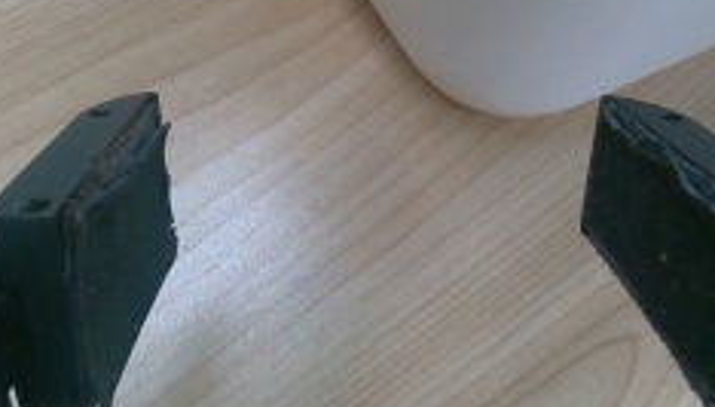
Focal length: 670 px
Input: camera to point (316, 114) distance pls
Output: 17.7 centimetres
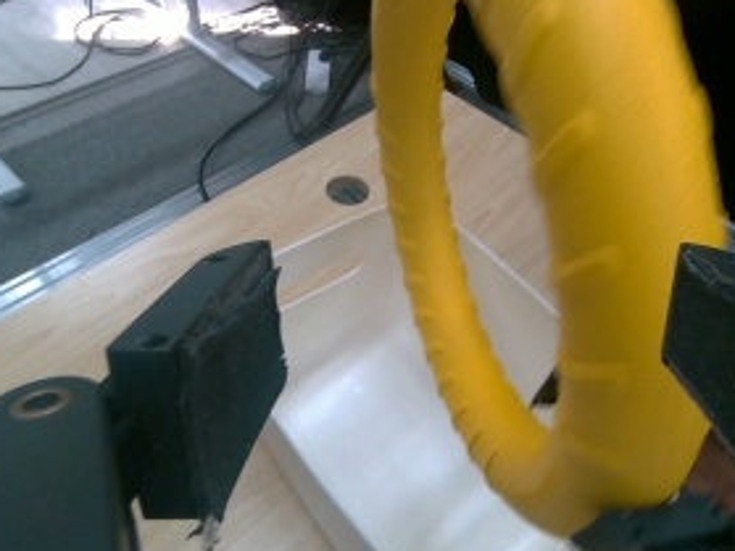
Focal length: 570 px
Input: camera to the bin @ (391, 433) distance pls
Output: 47.5 centimetres
